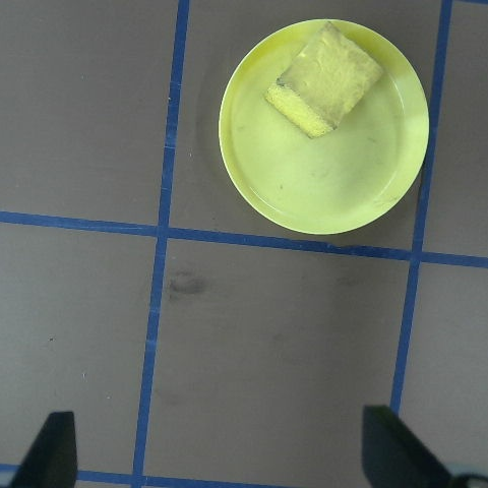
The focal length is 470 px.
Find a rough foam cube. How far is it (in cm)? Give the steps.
Pixel: (325, 80)
Edge pixels: (294, 57), (352, 107)
Span in pixels = sqrt((352 - 294)^2 + (107 - 57)^2) = 77 px
True span ≈ 5.9 cm
Distance from the camera = focal length * true span / span in pixels = 470 * 5.9 / 77 = 36.0 cm
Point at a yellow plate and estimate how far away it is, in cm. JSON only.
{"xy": [330, 183], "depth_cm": 42.7}
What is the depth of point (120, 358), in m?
0.439
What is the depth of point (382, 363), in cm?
44.5
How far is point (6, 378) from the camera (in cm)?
43.8
